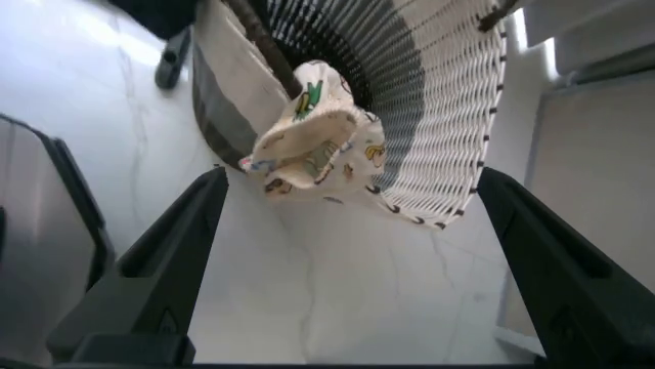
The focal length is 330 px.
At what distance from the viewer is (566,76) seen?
43.60 inches

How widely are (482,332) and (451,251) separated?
28.9 centimetres

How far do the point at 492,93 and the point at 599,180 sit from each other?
0.769 meters

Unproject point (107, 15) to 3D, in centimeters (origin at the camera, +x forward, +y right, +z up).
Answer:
(62.9, -42.8, 33.0)

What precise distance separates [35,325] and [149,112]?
1.366 ft

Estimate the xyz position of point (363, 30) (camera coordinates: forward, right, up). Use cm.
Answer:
(59.0, 6.4, 28.0)

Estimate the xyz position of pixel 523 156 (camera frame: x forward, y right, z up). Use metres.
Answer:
(1.099, 0.654, 0.100)

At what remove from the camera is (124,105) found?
2.107 ft

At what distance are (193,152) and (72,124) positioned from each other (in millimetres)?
219

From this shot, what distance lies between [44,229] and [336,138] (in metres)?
0.382

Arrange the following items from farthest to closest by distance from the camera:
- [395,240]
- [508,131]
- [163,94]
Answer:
1. [508,131]
2. [395,240]
3. [163,94]

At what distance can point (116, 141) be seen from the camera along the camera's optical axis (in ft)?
2.087

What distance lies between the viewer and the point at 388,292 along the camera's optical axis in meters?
0.879

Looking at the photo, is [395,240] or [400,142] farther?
[395,240]

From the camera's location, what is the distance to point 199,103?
573 millimetres

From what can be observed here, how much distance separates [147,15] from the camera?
0.322 metres

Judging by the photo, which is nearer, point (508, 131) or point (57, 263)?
point (57, 263)

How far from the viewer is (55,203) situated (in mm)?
389

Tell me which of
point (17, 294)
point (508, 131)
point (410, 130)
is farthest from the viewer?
point (508, 131)

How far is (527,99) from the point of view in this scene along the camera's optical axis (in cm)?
110.6

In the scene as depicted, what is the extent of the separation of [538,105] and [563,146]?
0.174 m

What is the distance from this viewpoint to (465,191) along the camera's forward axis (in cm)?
41.4

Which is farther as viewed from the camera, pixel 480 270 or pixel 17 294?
pixel 480 270
